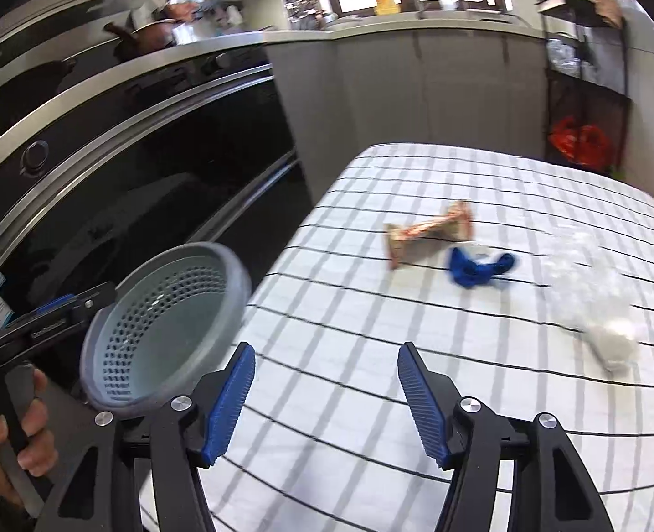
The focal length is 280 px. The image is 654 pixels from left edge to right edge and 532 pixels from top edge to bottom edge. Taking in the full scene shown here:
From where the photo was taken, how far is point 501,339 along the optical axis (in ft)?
0.623

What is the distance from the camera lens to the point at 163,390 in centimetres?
19.9

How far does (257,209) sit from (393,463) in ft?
2.299

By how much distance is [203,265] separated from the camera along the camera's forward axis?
1.261 ft

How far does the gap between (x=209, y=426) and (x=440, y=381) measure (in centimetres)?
7.5

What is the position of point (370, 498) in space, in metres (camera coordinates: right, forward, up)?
(0.028, 0.129, -0.145)

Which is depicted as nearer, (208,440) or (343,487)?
(208,440)

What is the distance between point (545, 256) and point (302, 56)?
964mm

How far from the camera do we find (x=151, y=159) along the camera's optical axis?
0.438 meters

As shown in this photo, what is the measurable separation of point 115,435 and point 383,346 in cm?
19.8

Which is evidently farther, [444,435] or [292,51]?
[292,51]

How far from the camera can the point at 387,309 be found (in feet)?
0.798

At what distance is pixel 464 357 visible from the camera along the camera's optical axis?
189 millimetres

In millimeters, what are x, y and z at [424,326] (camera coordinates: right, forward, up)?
(82, 220, -50)

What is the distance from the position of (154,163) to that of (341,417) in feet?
1.755

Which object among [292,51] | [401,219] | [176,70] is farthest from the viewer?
[292,51]

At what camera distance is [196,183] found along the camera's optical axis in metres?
0.549

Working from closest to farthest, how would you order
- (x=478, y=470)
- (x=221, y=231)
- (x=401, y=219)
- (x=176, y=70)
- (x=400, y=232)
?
(x=478, y=470) → (x=400, y=232) → (x=401, y=219) → (x=176, y=70) → (x=221, y=231)

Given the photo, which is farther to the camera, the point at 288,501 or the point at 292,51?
the point at 292,51

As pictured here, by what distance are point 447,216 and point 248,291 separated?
22.7 centimetres

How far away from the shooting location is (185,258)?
0.385m

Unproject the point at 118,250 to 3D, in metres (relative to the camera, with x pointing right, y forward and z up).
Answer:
(-0.379, 0.407, 0.035)

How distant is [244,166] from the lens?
67.0 centimetres
